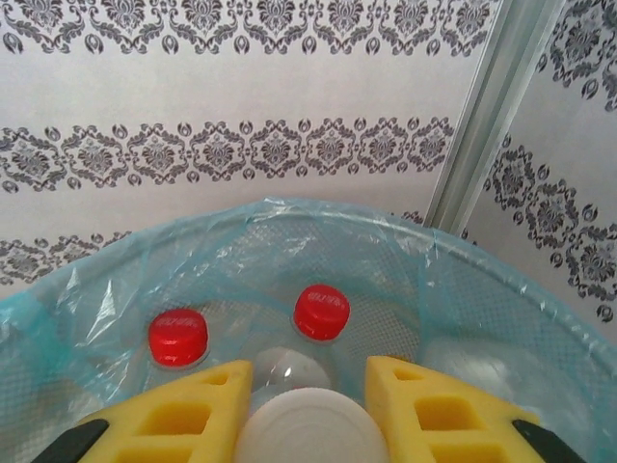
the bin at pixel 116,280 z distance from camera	17 cm
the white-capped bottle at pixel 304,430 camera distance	7 cm
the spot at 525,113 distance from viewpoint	36 cm
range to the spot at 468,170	42 cm
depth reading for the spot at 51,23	29 cm
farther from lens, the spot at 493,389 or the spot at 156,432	the spot at 493,389
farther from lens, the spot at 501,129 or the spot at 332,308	the spot at 501,129
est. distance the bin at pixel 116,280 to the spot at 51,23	25 cm
